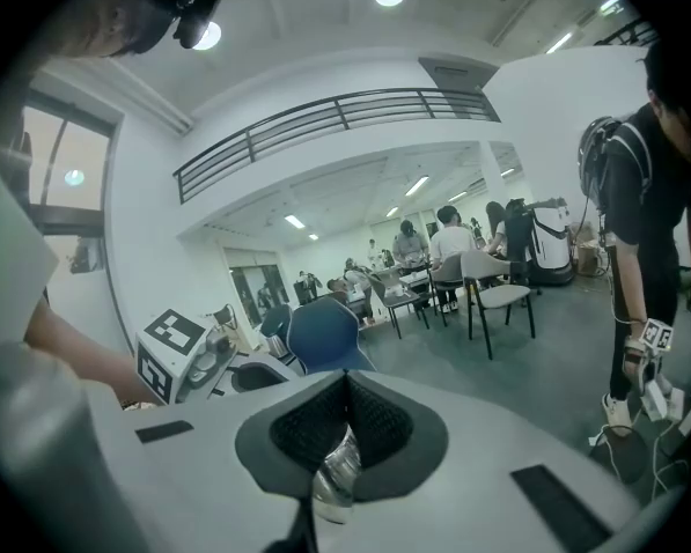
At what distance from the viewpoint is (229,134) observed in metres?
2.319

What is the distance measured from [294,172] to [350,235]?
11.990 feet

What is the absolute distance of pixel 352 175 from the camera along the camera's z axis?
327.2 centimetres

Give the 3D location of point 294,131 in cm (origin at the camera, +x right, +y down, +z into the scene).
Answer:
(-83.4, -240.3, 236.0)

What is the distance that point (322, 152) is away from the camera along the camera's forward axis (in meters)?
2.239

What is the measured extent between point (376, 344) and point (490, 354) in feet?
4.113

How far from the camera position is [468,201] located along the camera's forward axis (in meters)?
6.220

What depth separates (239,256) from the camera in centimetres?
446.3

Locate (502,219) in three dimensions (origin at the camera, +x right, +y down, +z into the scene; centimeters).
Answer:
(174.3, -65.0, 150.8)

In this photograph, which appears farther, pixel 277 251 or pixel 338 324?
pixel 277 251

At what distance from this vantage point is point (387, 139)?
88.13 inches

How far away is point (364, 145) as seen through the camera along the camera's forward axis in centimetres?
224.2

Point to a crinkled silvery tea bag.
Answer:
[337,474]

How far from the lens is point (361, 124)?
2387 mm

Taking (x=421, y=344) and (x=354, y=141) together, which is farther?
(x=354, y=141)

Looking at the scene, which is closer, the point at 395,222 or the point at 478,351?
the point at 478,351

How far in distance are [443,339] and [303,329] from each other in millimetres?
1440

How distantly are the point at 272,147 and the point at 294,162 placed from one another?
0.662 metres
